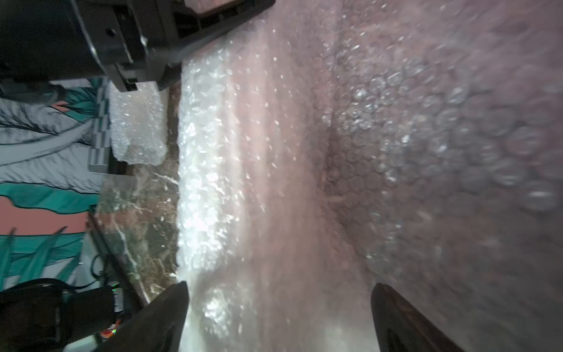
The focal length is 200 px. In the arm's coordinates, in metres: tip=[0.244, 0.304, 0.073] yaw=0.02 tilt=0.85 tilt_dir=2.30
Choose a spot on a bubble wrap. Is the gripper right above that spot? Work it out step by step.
Bubble wrap: pixel (137, 109)
Going straight down, the gripper lands at: (329, 266)
Offset right in the picture ≈ -0.239 m
Offset up in the picture ≈ 0.160 m
Picture right, in the arm's axes = (cos(yaw), sin(yaw)) = (cos(0.02), sin(0.02)) = (1.000, 0.020)
Picture up, in the arm's axes = (-sin(yaw), cos(yaw)) = (-0.020, 1.000)
Move = offset right × picture right + offset up × picture up = -0.239 × (1.000, 0.020) + 0.160 × (-0.020, 1.000) = (-0.242, 0.155) m
Target = tip + move = (0.244, 0.304) + (-0.242, 0.155) = (0.002, 0.459) m
Distance to move = √((-0.242)² + 0.155²) = 0.287 m
Lined up (within 0.02 m)? 0.287 ≥ 0.02, so no
